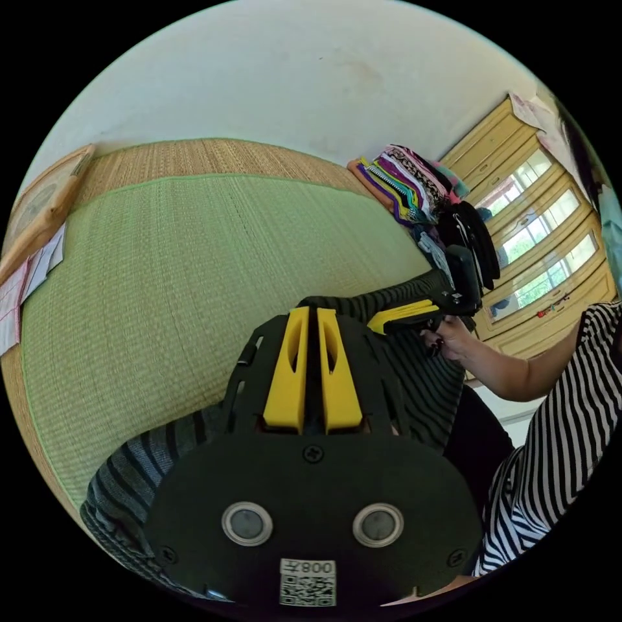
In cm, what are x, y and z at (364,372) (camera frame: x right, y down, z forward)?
(2.3, 2.5, 7.9)

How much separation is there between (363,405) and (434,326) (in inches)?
9.64

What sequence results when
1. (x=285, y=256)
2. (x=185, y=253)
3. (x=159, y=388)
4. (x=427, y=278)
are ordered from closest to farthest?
(x=159, y=388) < (x=185, y=253) < (x=285, y=256) < (x=427, y=278)

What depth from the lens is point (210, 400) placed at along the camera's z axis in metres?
0.18

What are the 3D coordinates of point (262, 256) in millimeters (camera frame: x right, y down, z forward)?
(-88, -104, 293)

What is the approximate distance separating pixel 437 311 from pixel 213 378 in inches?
12.41

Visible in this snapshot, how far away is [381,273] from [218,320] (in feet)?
1.36

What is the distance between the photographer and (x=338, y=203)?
0.53m

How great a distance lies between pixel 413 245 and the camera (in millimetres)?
736

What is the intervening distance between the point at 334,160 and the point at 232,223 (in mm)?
829

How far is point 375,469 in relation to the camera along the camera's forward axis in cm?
4.2

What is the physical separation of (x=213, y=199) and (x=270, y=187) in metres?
0.17

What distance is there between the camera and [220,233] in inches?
10.53

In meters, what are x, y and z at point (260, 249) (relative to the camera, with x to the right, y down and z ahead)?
(-0.092, -0.119, 0.298)

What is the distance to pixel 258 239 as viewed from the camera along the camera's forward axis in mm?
304

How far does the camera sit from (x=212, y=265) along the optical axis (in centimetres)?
24.1

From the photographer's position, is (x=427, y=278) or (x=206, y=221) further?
(x=427, y=278)

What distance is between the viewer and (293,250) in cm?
33.6

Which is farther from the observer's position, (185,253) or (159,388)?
(185,253)

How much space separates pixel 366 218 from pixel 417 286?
0.32m

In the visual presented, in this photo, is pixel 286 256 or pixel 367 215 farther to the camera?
pixel 367 215

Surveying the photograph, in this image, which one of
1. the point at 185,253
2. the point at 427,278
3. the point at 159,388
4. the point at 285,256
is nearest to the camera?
the point at 159,388

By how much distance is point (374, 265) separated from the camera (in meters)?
0.46
